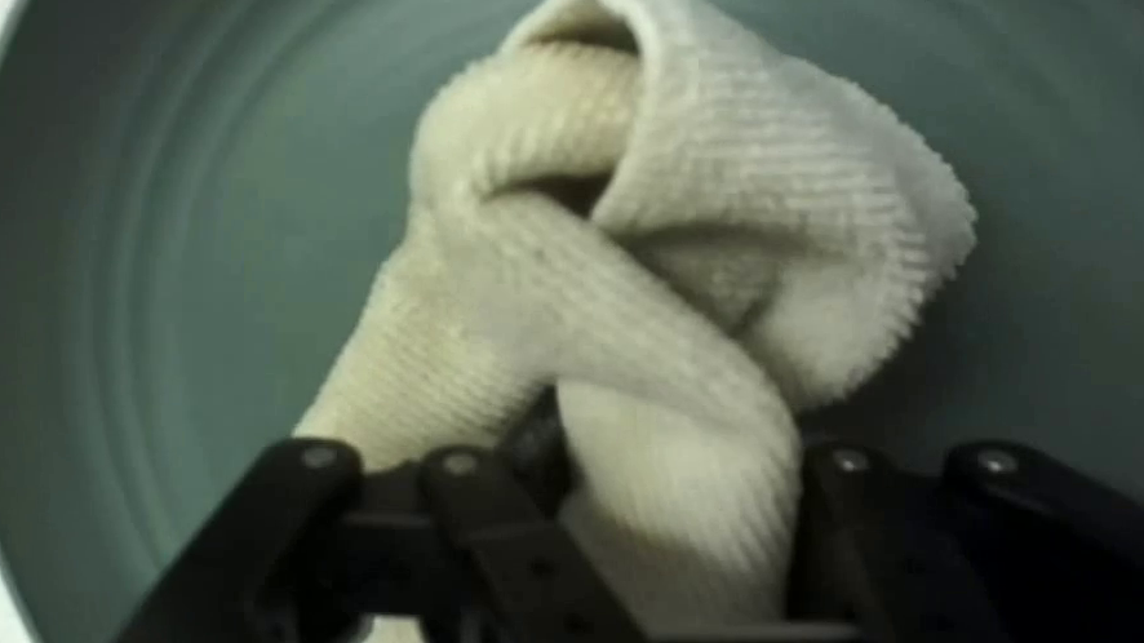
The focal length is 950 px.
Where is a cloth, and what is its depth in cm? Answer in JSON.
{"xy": [691, 225], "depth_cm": 12.8}
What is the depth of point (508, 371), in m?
0.140
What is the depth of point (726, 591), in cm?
12.1
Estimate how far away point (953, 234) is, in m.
0.139
